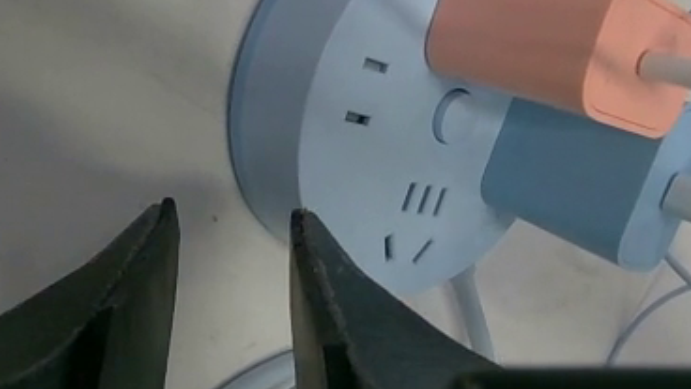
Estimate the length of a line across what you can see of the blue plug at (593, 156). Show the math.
Physical size ≈ 4.3 cm
Opposite edges: (505, 118), (667, 189)
Size in pixels = √((667 - 505)² + (189 - 118)²) = 177 px
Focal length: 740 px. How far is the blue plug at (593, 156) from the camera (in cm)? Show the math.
Distance from the camera = focal length · physical size / size in pixels = 740 · 4.3 / 177 = 18.0 cm
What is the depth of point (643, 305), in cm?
36.0
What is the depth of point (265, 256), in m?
0.204
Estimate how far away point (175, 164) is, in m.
0.178
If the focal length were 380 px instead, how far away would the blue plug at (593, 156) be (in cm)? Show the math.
Distance from the camera = focal length · physical size / size in pixels = 380 · 4.3 / 177 = 9.2 cm
